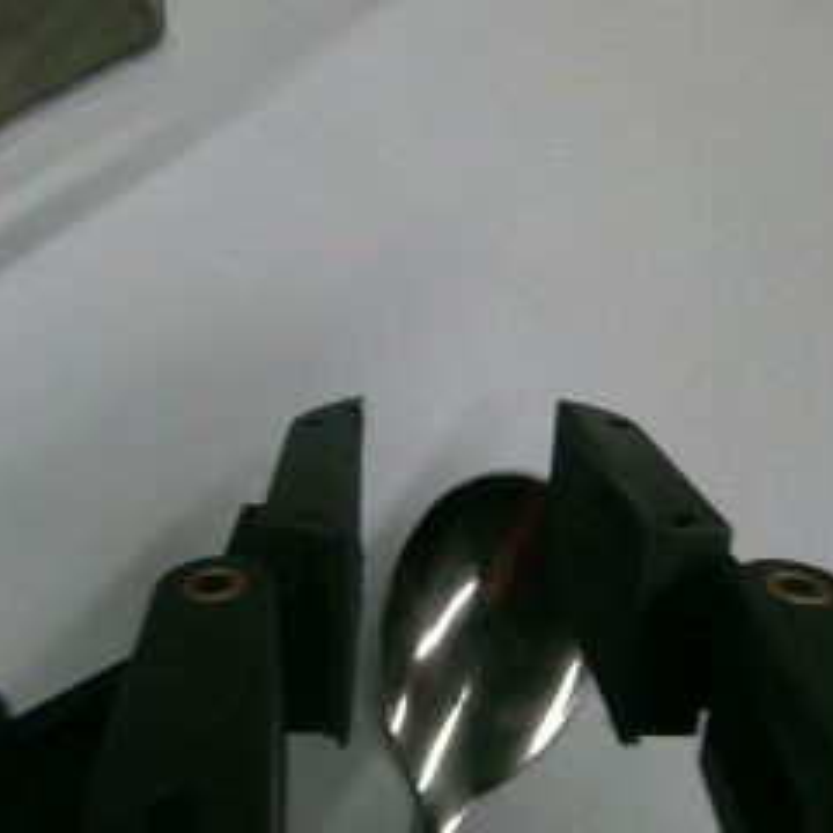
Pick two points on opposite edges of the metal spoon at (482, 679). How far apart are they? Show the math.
True size ~ 4.2 cm
Endpoints: (443, 498), (504, 779)
Apparent size = sqrt((504 - 443)**2 + (779 - 498)**2) = 288 px
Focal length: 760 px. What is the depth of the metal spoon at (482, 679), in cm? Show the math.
Distance = focal length * true size / apparent size = 760 * 4.2 / 288 = 11.1 cm
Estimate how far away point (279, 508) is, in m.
0.077
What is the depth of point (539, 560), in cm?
11.8
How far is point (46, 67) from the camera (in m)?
0.169
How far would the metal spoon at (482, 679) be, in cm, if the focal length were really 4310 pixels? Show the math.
Distance = focal length * true size / apparent size = 4310 * 4.2 / 288 = 62.9 cm
